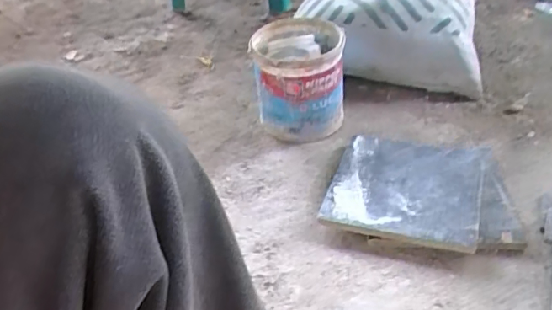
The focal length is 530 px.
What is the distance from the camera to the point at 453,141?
1087 millimetres

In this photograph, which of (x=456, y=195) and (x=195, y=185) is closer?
(x=195, y=185)

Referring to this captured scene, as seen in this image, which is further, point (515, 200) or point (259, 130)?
point (259, 130)

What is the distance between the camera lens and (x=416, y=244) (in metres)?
0.83

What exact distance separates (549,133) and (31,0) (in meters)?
1.48

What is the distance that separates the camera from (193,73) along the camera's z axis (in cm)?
134.5

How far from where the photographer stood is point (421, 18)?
1.20 m

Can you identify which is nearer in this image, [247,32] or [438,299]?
[438,299]

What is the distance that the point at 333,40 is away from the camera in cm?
106.8

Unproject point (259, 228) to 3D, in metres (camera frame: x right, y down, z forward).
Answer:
(-0.028, 0.126, 0.903)

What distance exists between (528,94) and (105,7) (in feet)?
4.03

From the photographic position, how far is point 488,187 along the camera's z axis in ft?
3.01

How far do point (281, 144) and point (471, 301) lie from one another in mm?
485

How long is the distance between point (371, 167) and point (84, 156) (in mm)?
794

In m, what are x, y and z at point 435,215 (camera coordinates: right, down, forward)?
(0.261, 0.098, 0.859)

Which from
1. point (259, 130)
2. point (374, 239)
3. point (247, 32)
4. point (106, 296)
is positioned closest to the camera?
point (106, 296)

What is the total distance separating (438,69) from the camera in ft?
3.88

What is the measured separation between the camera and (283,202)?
0.95 meters

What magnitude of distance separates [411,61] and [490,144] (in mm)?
266

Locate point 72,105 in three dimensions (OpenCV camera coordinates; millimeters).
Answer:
(-87, -21, 224)

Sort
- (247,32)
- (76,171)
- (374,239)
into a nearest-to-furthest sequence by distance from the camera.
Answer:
(76,171), (374,239), (247,32)

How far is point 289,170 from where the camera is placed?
1.02m

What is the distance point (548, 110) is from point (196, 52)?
880mm
